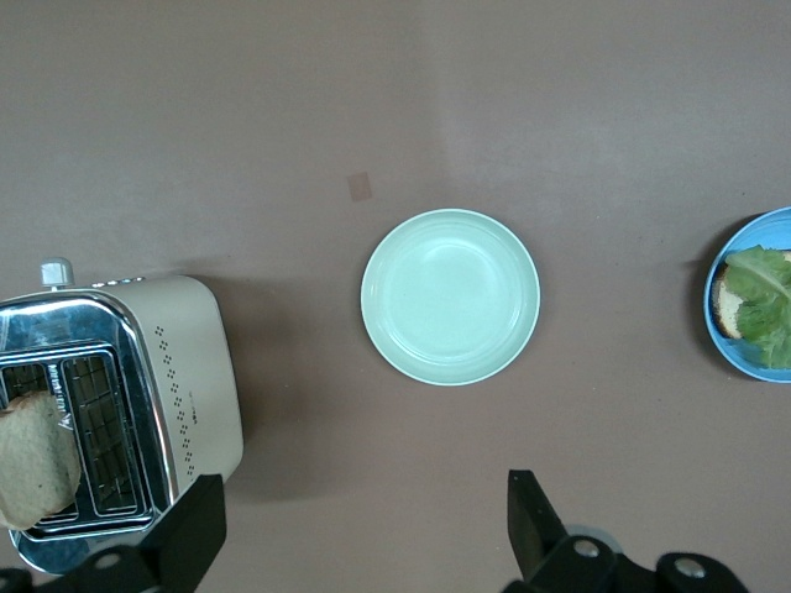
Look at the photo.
Would the toaster survive a crop that discards the left half of the image?
A) yes B) no
=> B) no
Would pushing the toaster toward the gripper mean moving it rightward in the camera's view?
A) yes B) no
=> A) yes
